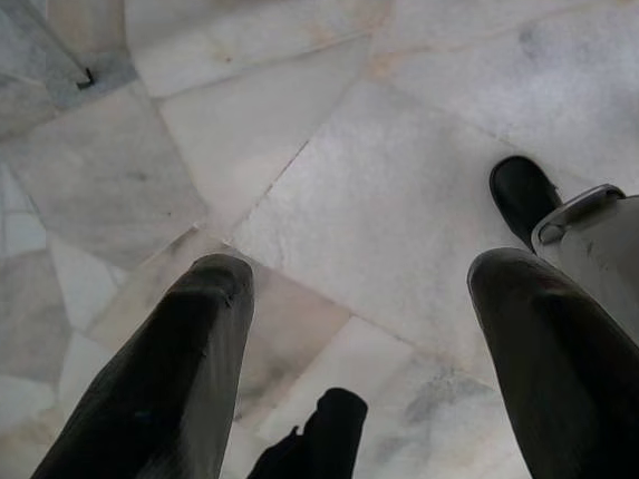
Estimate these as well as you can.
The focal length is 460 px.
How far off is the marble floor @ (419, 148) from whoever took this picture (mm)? 642mm
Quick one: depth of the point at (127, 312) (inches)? 34.6in
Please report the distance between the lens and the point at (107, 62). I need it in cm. 72.7cm
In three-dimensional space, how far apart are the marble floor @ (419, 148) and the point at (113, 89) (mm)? 490mm
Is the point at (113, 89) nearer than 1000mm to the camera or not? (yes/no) Yes
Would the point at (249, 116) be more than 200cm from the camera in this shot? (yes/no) No
